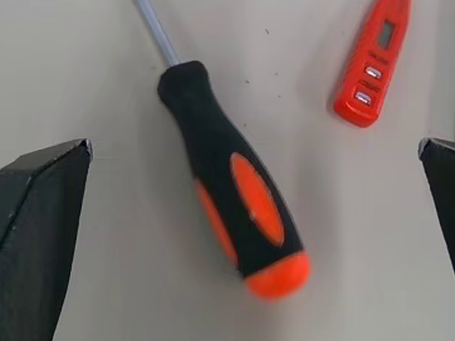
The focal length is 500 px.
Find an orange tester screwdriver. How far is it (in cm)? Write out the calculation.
Position in the image: (361, 92)
Edges: (365, 24), (403, 36)
Size in pixels = sqrt((403 - 365)**2 + (36 - 24)**2) = 40 px
Actual size ~ 1.6 cm
Depth = focal length * actual size / size in pixels = 500 * 1.6 / 40 = 20.0 cm
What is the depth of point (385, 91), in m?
0.19
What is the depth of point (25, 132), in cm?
16.0
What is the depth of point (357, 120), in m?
0.18
